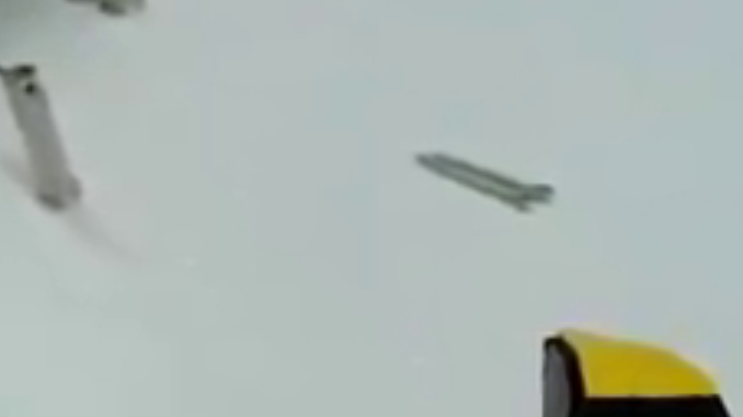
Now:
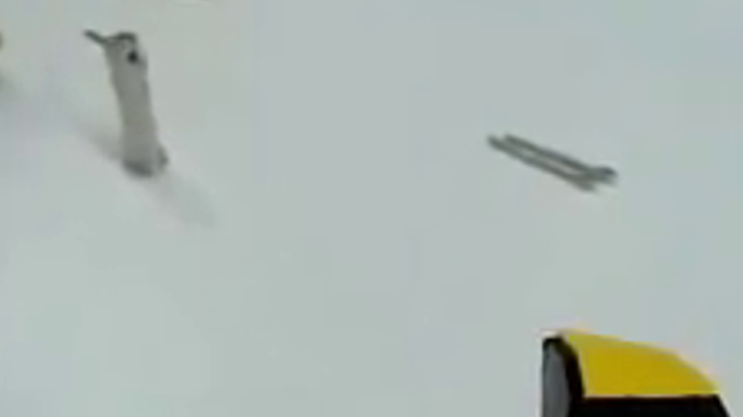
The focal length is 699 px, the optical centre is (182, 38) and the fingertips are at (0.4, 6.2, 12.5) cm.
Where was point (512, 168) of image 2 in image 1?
[446, 189]
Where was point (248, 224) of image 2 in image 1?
[160, 259]
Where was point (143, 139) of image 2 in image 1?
[52, 171]
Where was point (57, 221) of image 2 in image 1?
out of view
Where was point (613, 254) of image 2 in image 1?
[561, 267]
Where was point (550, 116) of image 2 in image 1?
[491, 132]
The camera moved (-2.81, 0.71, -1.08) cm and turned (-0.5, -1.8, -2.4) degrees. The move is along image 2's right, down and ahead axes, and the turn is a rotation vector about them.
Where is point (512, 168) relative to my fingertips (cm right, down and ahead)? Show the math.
Same point in image 1: (446, 189)
Lens distortion: too large to triangulate
Estimated depth ~ 25.9 cm
Right of the camera ~ 13.5 cm
Down from the camera ~ 5.3 cm
From the fingertips = (right, down, depth) - fingertips = (13.5, 5.3, 25.9) - (0.4, 6.2, 12.5) = (13.1, -0.9, 13.4) cm
Between the fingers? no
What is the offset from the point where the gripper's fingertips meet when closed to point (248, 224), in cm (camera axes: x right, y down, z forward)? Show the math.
Same point in image 1: (160, 259)
Lens distortion: small
With the camera's turn undone = (160, 259) rotated by (0.5, 1.8, 2.4) degrees = (173, 252)
Disparity in x = 173 - 248 = -75 px
Pixels from centre = 173 - 182 = -9 px
Depth = (focal length * move right - pixels from centre * move ahead) / disparity = (699 * (-2.81) - (-9) * (-1.08)) / (-75) = (-1964.19 - 9.72) / (-75) = -1973.91 / (-75) = 26.3 cm
Right of the camera ~ 2.5 cm
Down from the camera ~ 7.2 cm
From the fingertips = (right, down, depth) - fingertips = (2.5, 7.2, 26.3) - (0.4, 6.2, 12.5) = (2.1, 1.0, 13.8) cm
Between the fingers? no
